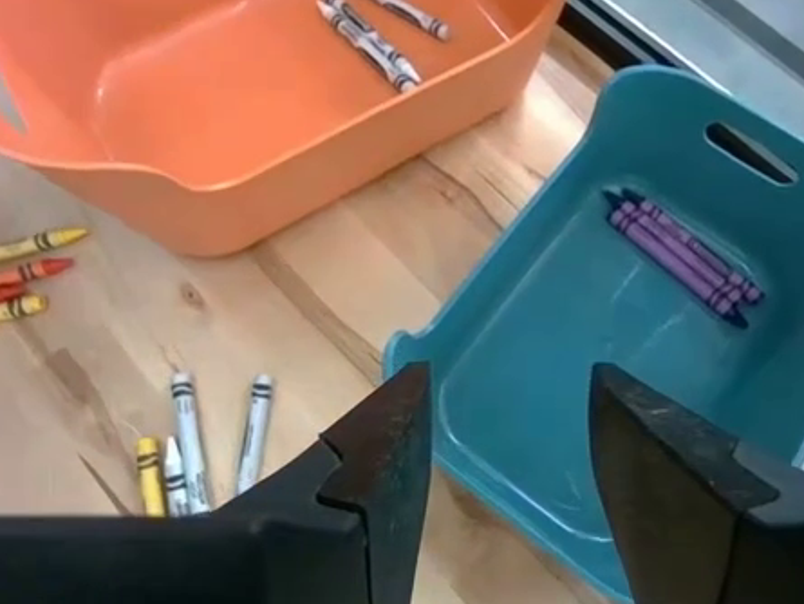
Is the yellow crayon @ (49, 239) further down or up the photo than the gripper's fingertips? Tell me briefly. The yellow crayon @ (49, 239) is further up in the photo.
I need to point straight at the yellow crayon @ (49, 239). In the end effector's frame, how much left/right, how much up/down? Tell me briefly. Go 0.228 metres left and 0.022 metres down.
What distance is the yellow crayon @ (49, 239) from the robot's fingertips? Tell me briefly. It measures 0.302 metres.
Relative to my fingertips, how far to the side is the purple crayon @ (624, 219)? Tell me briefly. Estimate: 0.074 metres right.
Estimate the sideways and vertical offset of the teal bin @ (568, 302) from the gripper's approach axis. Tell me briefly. You'd move 0.041 metres right and 0.054 metres down.
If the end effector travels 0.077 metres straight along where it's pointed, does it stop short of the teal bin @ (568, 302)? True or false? true
